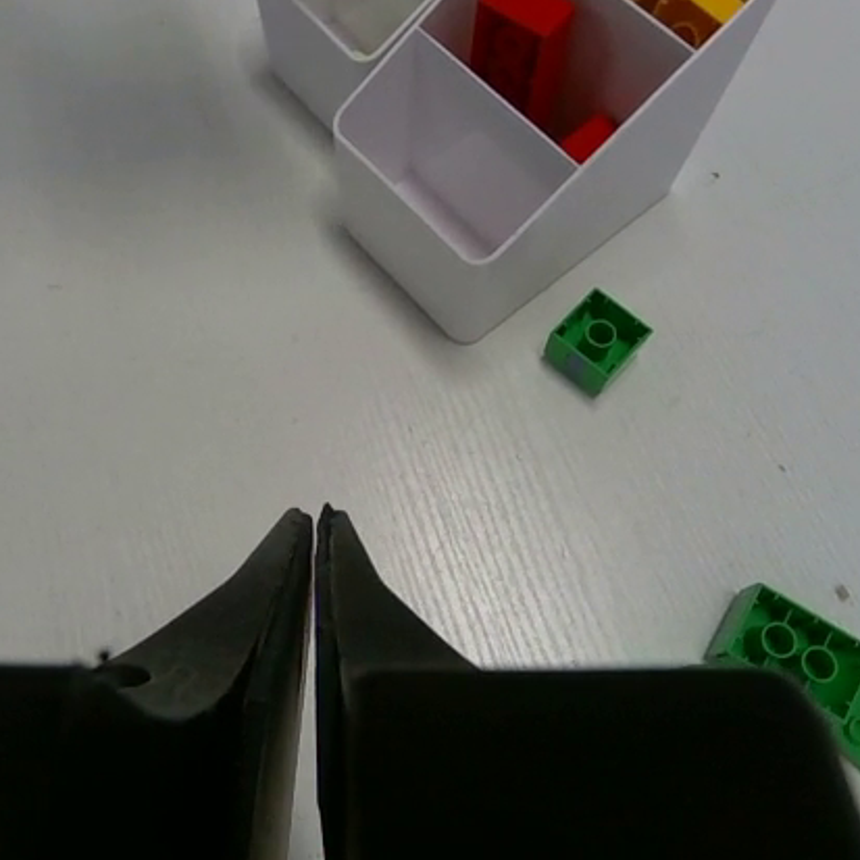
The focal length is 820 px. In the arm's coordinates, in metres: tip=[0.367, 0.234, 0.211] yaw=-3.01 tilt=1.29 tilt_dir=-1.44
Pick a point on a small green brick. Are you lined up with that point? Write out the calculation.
Small green brick: pixel (592, 344)
Where the gripper would land if it went straight down: (340, 668)
Offset right in the image ≈ 0.107 m
Offset up in the image ≈ 0.131 m
Image right, in the arm's axes = (cos(yaw), sin(yaw)) = (cos(-3.01), sin(-3.01)) = (-0.991, -0.131)
Image up, in the arm's axes = (-sin(yaw), cos(yaw)) = (0.131, -0.991)
Move = offset right · image right + offset up · image up = 0.107 · (-0.991, -0.131) + 0.131 · (0.131, -0.991) = (-0.089, -0.144) m
Target = tip + move = (0.367, 0.234) + (-0.089, -0.144) = (0.278, 0.090) m
Length of the move = √((-0.089)² + (-0.144)²) = 0.169 m
Lined up (within 0.02 m)? 0.169 ≥ 0.02, so no
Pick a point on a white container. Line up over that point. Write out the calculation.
White container: pixel (463, 198)
Where the gripper would land if it went straight down: (340, 668)
Offset right in the image ≈ 0.056 m
Offset up in the image ≈ 0.208 m
Image right, in the arm's axes = (cos(yaw), sin(yaw)) = (cos(-3.01), sin(-3.01)) = (-0.991, -0.131)
Image up, in the arm's axes = (-sin(yaw), cos(yaw)) = (0.131, -0.991)
Move = offset right · image right + offset up · image up = 0.056 · (-0.991, -0.131) + 0.208 · (0.131, -0.991) = (-0.028, -0.213) m
Target = tip + move = (0.367, 0.234) + (-0.028, -0.213) = (0.339, 0.021) m
Length of the move = √((-0.028)² + (-0.213)²) = 0.215 m
Lined up before moving (within 0.02 m)? 0.215 ≥ 0.02, so no
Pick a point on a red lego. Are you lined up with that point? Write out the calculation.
Red lego: pixel (523, 21)
Where the gripper would land if it went straight down: (340, 668)
Offset right in the image ≈ 0.068 m
Offset up in the image ≈ 0.217 m
Image right, in the arm's axes = (cos(yaw), sin(yaw)) = (cos(-3.01), sin(-3.01)) = (-0.991, -0.131)
Image up, in the arm's axes = (-sin(yaw), cos(yaw)) = (0.131, -0.991)
Move = offset right · image right + offset up · image up = 0.068 · (-0.991, -0.131) + 0.217 · (0.131, -0.991) = (-0.039, -0.224) m
Target = tip + move = (0.367, 0.234) + (-0.039, -0.224) = (0.328, 0.010) m
Length of the move = √((-0.039)² + (-0.224)²) = 0.227 m
Lined up (within 0.02 m)? 0.227 ≥ 0.02, so no
